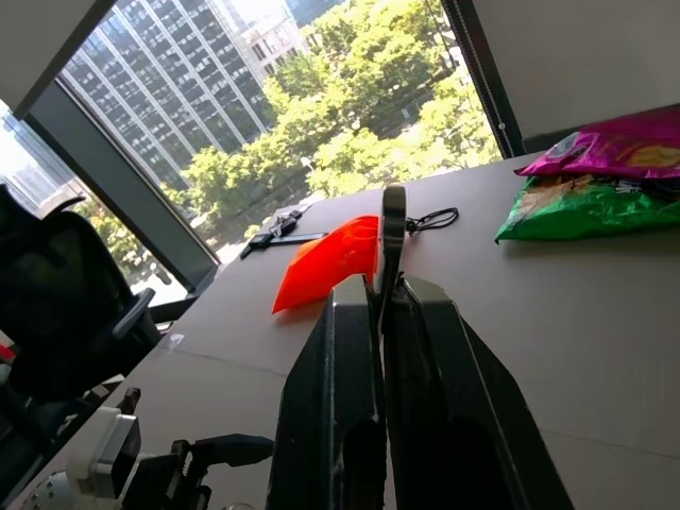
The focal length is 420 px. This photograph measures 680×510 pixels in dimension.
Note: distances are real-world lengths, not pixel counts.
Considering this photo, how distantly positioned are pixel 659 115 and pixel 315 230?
20.11 inches

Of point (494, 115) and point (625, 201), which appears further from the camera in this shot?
point (494, 115)

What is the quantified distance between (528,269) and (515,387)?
1.284 feet

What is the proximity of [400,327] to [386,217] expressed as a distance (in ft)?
0.065

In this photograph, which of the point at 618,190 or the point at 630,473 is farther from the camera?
the point at 618,190

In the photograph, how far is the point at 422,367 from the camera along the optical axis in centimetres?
6.6

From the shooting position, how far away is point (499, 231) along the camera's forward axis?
1.504 feet

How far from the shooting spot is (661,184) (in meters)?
0.371

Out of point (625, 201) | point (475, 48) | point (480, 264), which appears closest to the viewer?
point (625, 201)

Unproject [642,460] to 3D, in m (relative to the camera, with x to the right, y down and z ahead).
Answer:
(0.180, 0.116, 0.250)

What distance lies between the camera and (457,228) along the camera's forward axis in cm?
53.2

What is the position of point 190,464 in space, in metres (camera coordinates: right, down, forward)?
(-0.106, 0.143, 0.301)

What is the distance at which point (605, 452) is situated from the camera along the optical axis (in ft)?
0.863

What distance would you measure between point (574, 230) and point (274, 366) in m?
0.357

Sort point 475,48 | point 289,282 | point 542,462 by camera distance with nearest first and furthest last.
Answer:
point 542,462 < point 289,282 < point 475,48

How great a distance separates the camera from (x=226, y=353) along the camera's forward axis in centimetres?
58.9

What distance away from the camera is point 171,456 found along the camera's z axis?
0.970 ft

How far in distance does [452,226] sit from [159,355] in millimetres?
526

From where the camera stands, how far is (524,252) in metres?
0.443

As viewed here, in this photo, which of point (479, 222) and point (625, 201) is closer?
point (625, 201)

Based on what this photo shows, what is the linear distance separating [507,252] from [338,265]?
0.645 feet

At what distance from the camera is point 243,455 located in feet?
1.028

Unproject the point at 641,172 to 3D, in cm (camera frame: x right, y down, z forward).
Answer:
(27.6, -8.5, 38.0)
